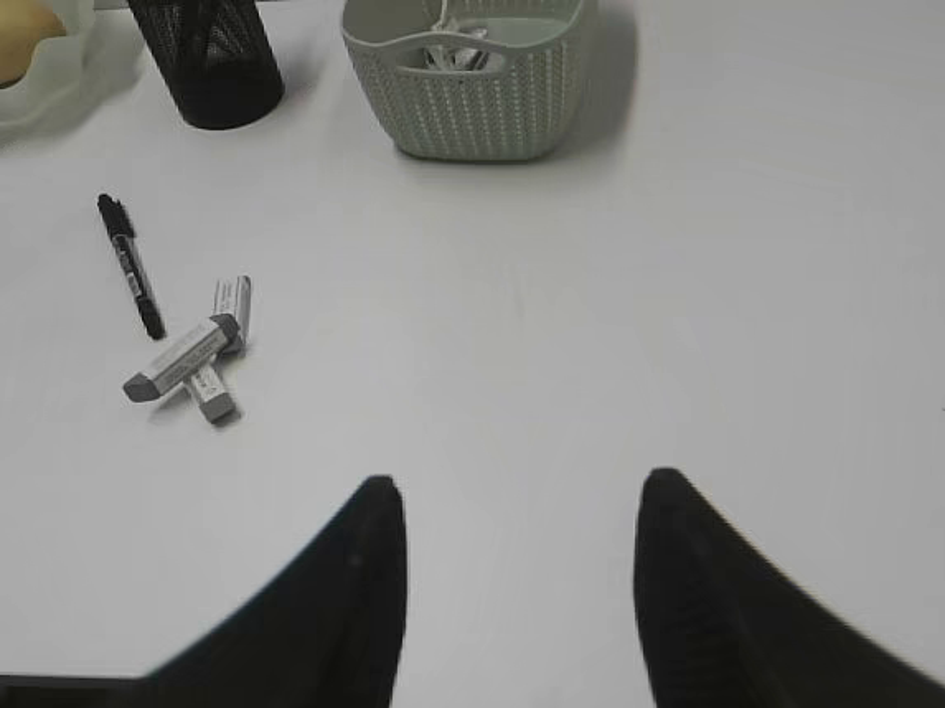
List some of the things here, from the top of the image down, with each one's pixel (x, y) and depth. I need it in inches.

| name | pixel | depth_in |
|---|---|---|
| orange object | [23, 23] | 24.5 |
| black mesh pen holder | [216, 61] | 21.9 |
| white plastic bin | [56, 65] | 24.2 |
| gray plastic basket | [530, 98] | 19.0 |
| black marker | [119, 228] | 20.1 |
| gray eraser | [233, 296] | 18.1 |
| gray eraser | [205, 387] | 16.5 |
| gray eraser | [137, 388] | 16.1 |

